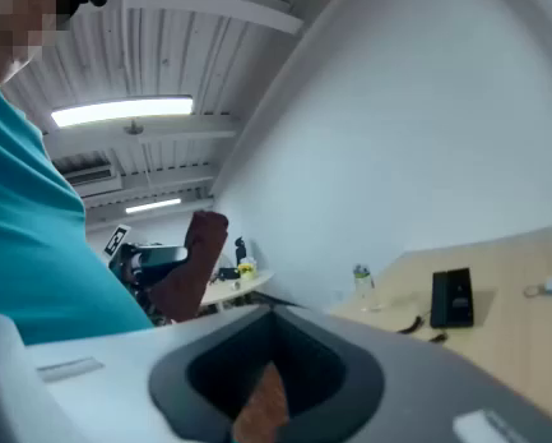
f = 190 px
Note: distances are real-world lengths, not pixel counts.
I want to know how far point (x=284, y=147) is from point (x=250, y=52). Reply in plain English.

The real-world distance between point (x=284, y=147) and point (x=250, y=52) is approximately 1.042 meters.

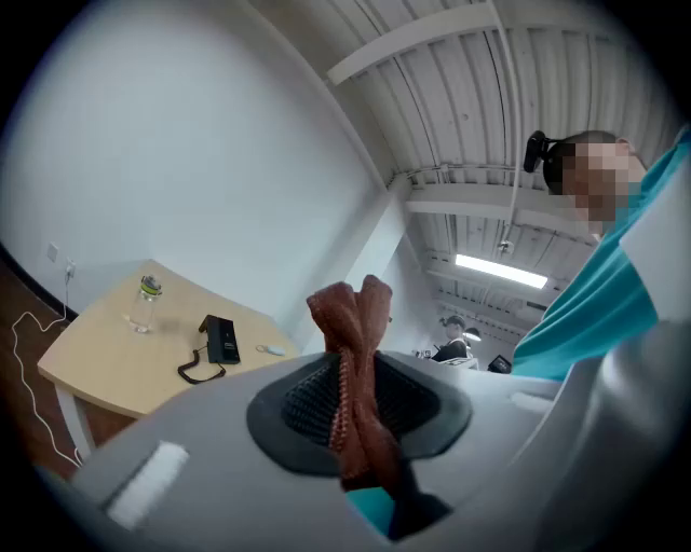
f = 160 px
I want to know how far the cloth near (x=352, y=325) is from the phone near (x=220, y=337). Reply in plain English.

The real-world distance between the cloth near (x=352, y=325) and the phone near (x=220, y=337) is approximately 0.644 meters.

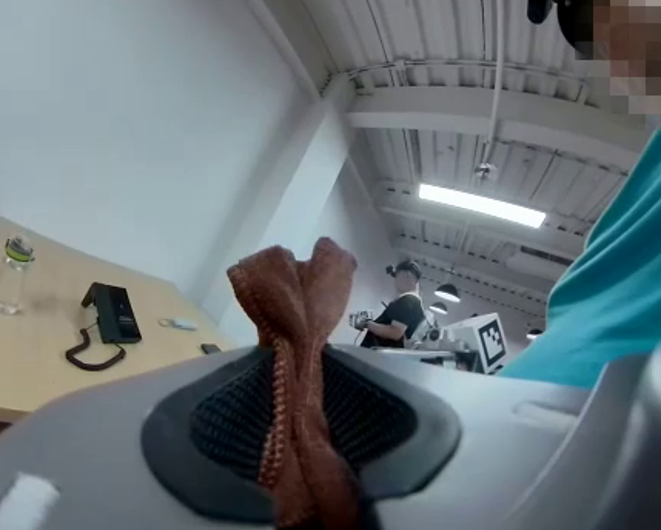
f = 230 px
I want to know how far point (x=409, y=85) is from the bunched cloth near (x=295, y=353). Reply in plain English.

The real-world distance between point (x=409, y=85) and the bunched cloth near (x=295, y=353) is approximately 2.336 meters.

